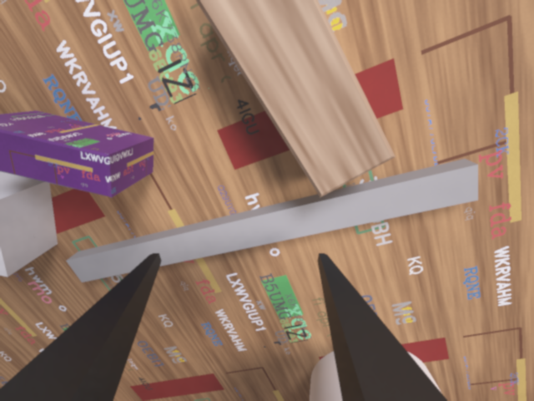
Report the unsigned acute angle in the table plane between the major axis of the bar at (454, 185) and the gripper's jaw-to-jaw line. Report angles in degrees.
18 deg

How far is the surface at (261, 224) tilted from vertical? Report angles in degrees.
90 deg

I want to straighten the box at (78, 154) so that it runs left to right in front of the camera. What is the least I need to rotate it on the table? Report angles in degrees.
12 deg

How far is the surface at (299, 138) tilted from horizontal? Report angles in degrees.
0 deg

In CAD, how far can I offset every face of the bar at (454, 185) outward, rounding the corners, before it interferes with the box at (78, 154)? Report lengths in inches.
1.3 in

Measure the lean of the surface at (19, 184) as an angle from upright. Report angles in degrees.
0 deg

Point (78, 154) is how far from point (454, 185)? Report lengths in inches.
6.0 in

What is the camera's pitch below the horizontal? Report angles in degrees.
65 deg

